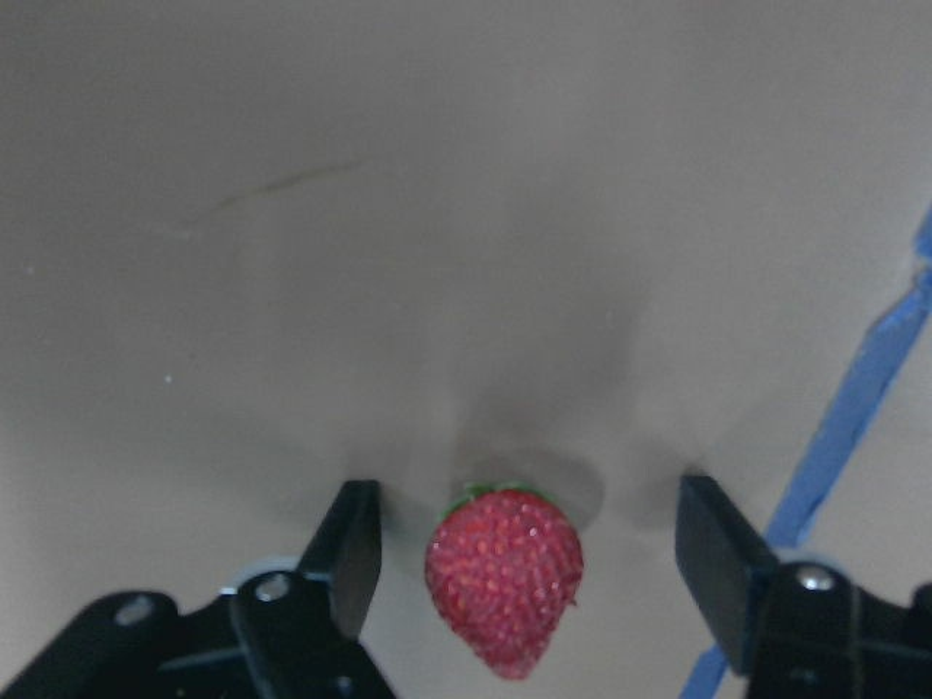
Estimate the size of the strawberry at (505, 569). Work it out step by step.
Physical size ≈ 3.0 cm
Edge pixels: (459, 634), (552, 504)
Size in the image = √((552 - 459)² + (634 - 504)²) = 160 px
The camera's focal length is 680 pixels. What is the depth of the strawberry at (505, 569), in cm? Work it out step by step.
Depth = focal length × physical size / size in the image = 680 × 3.0 / 160 = 12.8 cm
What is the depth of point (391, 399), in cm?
13.1
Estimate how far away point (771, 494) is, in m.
0.15
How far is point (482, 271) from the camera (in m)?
0.12
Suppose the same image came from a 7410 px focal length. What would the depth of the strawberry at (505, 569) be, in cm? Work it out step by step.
Depth = focal length × physical size / size in the image = 7410 × 3.0 / 160 = 138.9 cm
